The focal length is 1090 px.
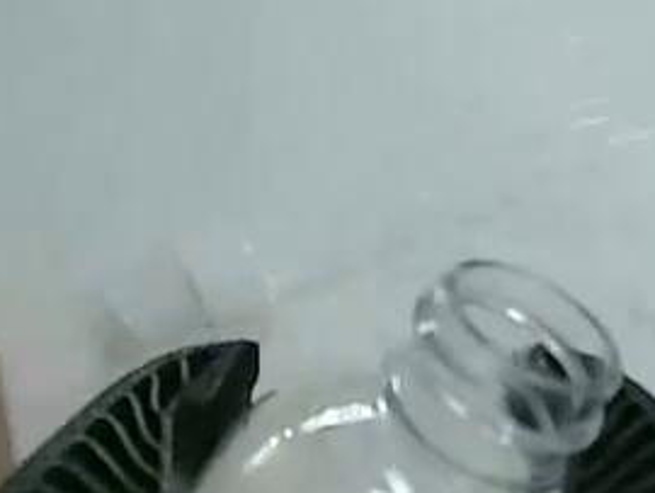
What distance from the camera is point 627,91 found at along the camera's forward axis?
0.33 meters

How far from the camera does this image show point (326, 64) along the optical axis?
0.35m

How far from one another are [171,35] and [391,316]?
129 millimetres

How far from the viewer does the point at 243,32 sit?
363 mm

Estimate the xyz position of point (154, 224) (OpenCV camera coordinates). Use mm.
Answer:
(-52, -7, 332)

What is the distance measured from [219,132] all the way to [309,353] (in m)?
0.08

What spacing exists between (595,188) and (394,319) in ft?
0.24

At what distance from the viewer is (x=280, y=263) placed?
0.32 metres

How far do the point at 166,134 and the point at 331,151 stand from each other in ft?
0.17

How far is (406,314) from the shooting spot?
30.5 centimetres

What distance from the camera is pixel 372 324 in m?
0.31

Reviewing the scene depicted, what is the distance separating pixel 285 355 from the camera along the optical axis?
1.001 ft

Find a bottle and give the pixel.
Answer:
(503,348)

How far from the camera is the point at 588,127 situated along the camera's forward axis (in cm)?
32.8

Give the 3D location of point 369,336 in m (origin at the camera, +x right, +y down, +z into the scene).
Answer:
(0.012, 0.025, 0.305)
